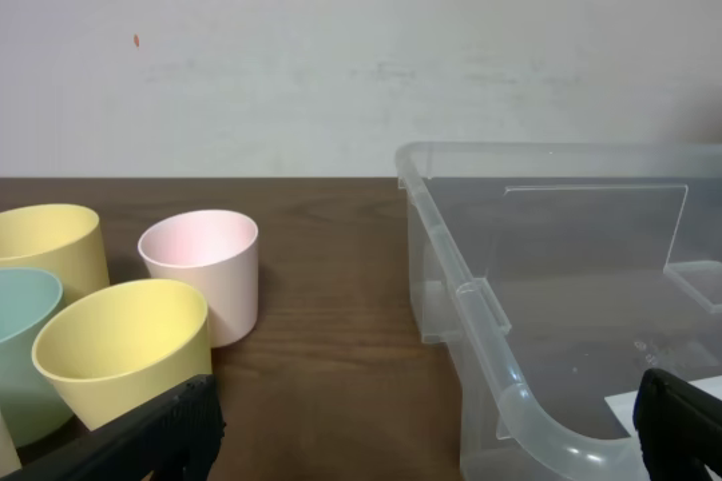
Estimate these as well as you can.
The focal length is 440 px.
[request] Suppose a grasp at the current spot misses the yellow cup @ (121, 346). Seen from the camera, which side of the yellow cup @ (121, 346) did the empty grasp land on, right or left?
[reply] right
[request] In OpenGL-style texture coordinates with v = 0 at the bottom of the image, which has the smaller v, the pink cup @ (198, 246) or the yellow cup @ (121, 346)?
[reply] the yellow cup
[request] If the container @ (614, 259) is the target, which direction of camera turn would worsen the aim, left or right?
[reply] left
